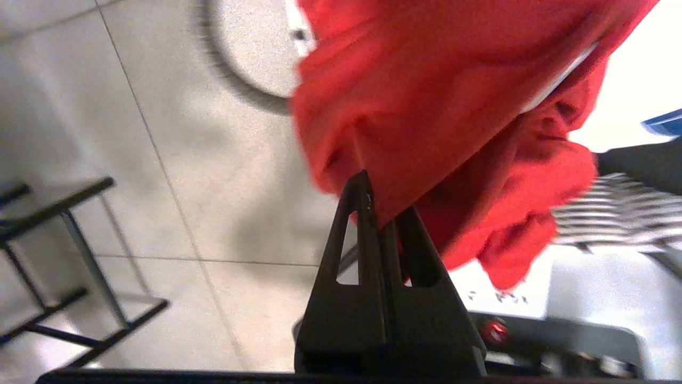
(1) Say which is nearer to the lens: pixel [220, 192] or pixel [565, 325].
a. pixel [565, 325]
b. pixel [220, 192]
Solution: a
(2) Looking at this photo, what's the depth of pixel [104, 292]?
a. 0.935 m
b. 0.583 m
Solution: a
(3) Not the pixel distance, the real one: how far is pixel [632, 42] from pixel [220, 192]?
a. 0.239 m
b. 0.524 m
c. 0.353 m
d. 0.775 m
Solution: d
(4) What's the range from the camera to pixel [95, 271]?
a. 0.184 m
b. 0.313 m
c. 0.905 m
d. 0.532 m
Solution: c
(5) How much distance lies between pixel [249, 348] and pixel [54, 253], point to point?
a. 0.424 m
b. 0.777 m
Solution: b
